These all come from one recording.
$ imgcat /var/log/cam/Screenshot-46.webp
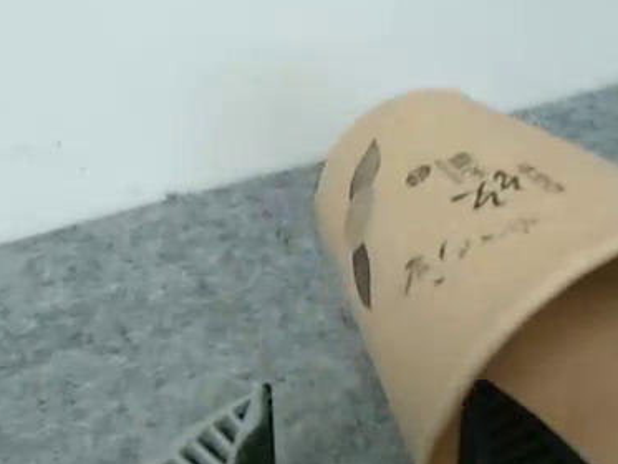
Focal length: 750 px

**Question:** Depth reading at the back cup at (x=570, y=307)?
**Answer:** 157 mm

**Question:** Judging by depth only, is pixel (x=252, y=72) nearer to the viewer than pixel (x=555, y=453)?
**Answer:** No

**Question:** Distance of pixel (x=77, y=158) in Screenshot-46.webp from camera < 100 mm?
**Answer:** No

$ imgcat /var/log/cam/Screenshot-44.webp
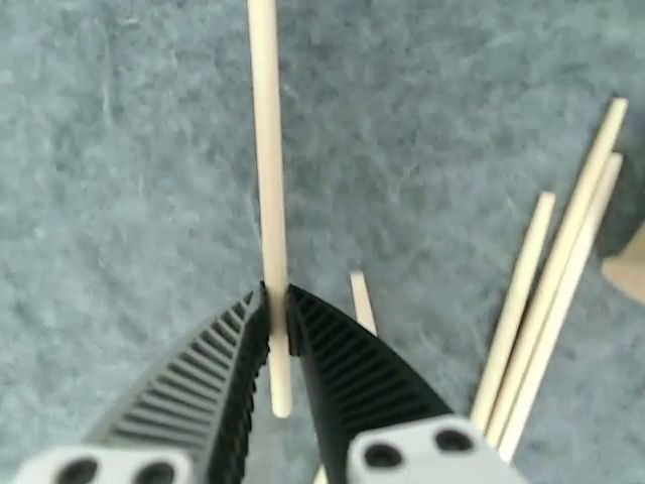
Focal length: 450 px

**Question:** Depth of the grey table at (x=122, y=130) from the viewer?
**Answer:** 139 mm

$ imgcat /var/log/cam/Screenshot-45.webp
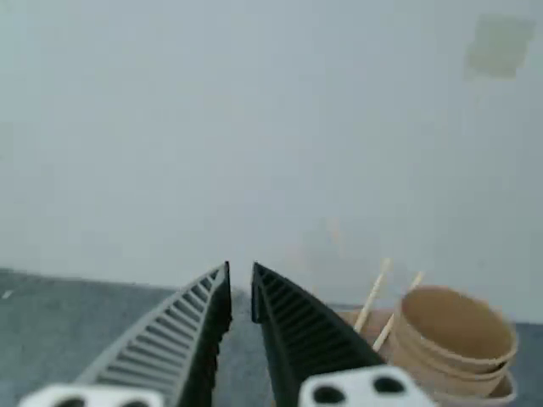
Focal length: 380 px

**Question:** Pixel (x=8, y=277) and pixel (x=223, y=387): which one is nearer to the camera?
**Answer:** Pixel (x=223, y=387)

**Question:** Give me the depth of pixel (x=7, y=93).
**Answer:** 423 mm

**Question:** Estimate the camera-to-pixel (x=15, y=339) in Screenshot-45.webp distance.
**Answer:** 451 mm

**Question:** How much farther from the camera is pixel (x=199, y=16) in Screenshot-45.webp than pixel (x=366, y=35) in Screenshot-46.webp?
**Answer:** 119 mm

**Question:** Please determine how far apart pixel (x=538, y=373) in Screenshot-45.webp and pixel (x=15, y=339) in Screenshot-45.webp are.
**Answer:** 629 mm

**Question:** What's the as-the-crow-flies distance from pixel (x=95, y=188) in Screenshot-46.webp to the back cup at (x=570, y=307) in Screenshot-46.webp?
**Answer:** 180 mm

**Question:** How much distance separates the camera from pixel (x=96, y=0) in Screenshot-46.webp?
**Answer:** 235 mm

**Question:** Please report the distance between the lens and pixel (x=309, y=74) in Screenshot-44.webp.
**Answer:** 133 mm

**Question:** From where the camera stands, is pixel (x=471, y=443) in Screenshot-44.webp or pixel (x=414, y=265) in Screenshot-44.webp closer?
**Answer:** Pixel (x=471, y=443) in Screenshot-44.webp

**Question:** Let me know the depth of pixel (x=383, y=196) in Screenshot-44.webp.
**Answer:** 141 mm

